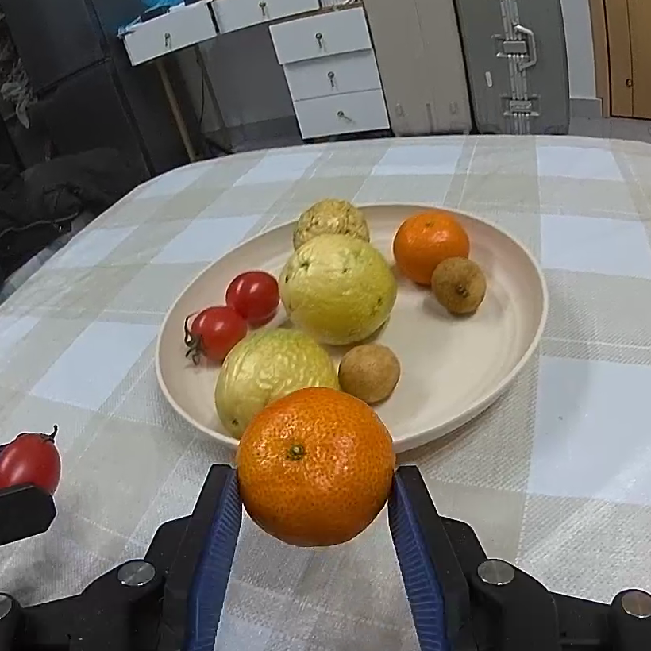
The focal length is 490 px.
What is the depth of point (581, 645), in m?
0.064
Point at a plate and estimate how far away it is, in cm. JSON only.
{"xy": [456, 363], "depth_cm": 23.4}
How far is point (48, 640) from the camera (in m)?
0.064
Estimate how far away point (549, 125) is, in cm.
174.8
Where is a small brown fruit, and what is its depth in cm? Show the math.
Position in the image: (456, 281)
Opposite edges: (458, 257), (458, 314)
Size in pixels = 314 - 257 = 57 px
Actual size ≈ 3.0 cm
Depth = focal length · actual size / size in pixels = 490 · 3.0 / 57 = 25.8 cm
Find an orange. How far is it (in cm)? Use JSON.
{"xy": [314, 456], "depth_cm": 11.8}
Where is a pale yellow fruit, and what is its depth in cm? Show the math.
Position in the image: (271, 363)
Opposite edges: (214, 400), (322, 347)
Size in pixels = √((322 - 214)² + (400 - 347)²) = 120 px
Actual size ≈ 5.0 cm
Depth = focal length · actual size / size in pixels = 490 · 5.0 / 120 = 20.4 cm
